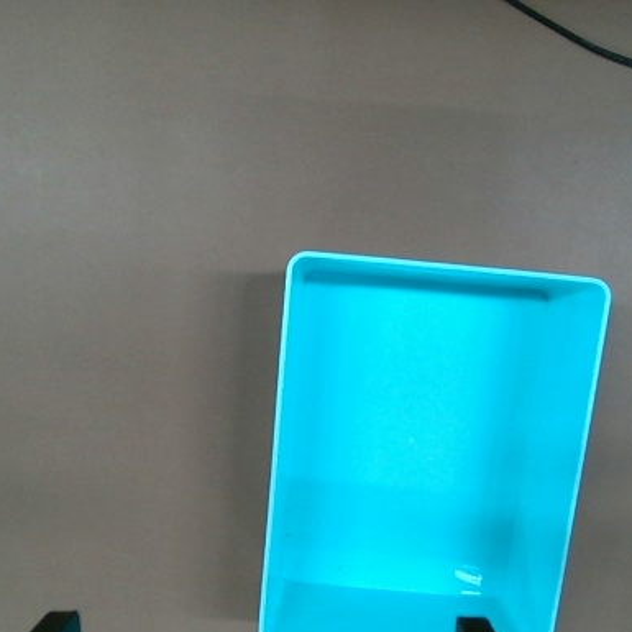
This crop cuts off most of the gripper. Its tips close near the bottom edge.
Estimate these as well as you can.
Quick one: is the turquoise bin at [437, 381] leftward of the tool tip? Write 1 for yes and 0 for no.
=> 0
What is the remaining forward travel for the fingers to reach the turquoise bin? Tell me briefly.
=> Something like 391 mm.
